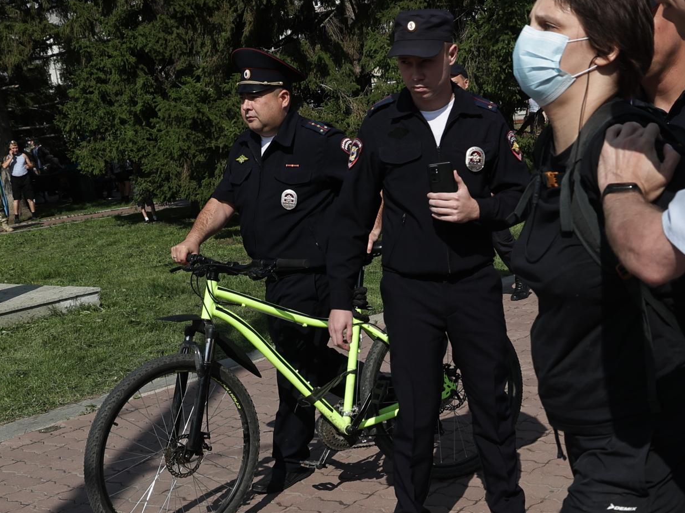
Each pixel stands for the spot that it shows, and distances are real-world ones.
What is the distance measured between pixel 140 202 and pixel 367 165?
1867 cm

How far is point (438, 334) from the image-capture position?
4647mm

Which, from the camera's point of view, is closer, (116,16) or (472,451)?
(472,451)

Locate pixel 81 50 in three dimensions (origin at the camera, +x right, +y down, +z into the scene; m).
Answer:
(-4.45, -3.53, 21.67)

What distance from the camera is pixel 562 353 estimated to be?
263cm

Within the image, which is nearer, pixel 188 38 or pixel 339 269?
pixel 339 269

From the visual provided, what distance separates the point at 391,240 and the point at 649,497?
2233 mm

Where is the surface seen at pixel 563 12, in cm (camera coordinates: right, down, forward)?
(51, -57, 277)

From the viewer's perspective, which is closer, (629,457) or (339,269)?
(629,457)

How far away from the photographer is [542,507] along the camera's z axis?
5218 millimetres

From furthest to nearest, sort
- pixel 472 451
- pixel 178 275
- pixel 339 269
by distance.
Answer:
pixel 178 275 → pixel 472 451 → pixel 339 269

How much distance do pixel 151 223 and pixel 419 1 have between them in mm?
6833

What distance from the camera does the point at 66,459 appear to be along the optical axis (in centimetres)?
695

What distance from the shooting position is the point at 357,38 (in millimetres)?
20683

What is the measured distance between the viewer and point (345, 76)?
65.7 ft

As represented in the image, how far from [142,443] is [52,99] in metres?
28.8

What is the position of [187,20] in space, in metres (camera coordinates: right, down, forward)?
(-2.57, -3.97, 20.98)

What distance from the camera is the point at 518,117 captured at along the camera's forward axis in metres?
23.2

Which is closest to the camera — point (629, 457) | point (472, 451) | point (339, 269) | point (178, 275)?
point (629, 457)

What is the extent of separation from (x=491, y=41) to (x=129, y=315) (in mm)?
9325

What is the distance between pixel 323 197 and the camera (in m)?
5.63

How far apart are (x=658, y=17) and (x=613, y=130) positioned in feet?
2.48

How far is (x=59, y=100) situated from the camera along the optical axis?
3182 centimetres
